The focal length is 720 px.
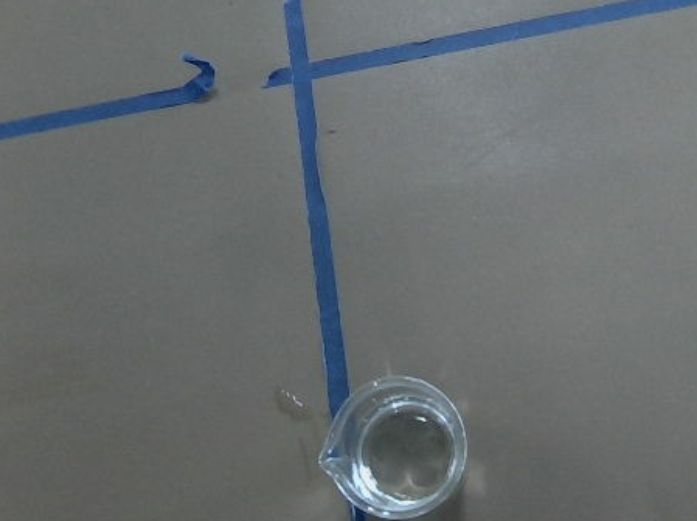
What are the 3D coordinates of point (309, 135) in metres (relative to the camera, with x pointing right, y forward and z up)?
(-0.020, 0.370, 0.064)

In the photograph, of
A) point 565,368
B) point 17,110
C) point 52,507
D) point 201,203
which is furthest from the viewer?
point 17,110

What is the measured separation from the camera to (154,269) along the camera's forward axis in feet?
1.187

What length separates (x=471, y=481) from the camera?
0.305 m

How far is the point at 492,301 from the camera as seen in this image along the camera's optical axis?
32.7cm

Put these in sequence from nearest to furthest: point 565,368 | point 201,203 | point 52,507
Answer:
1. point 565,368
2. point 52,507
3. point 201,203

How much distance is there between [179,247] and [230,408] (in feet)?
0.280

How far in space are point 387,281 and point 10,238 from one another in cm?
19.5

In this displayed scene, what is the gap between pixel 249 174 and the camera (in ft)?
1.211

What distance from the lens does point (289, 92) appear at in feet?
1.246

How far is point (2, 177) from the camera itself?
0.393 m

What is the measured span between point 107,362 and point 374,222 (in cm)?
14.3

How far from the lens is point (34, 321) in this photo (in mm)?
364

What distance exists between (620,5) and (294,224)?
0.203m

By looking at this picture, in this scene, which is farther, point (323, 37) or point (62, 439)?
point (323, 37)

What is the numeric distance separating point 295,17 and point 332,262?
0.467 ft

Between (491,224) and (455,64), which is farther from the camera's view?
(455,64)

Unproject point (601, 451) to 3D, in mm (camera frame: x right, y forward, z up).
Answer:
(108, 299, -82)

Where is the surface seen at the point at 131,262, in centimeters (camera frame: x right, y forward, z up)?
(-10.7, 36.5, -0.1)

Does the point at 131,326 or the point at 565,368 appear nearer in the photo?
the point at 565,368

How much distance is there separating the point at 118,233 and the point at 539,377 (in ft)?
0.715

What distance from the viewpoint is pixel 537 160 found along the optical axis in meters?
0.345

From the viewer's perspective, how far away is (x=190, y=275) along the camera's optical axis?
0.357 metres
